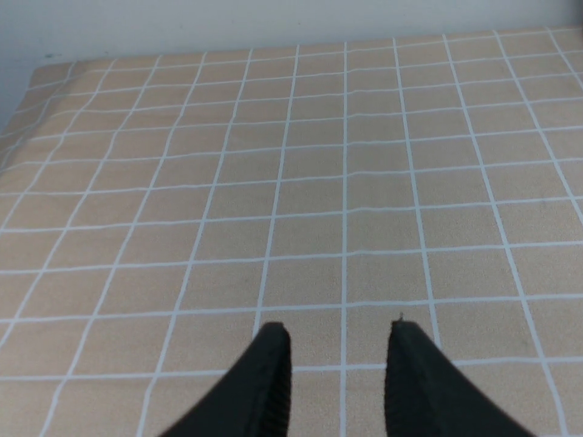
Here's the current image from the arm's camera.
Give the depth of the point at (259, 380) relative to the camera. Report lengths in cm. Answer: 8.9
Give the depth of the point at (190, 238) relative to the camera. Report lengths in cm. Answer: 36.1
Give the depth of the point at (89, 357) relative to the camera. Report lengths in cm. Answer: 30.0
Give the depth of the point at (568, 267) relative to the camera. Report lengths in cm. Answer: 29.7
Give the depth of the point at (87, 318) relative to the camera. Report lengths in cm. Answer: 32.1
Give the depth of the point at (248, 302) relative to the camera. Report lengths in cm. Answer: 31.2
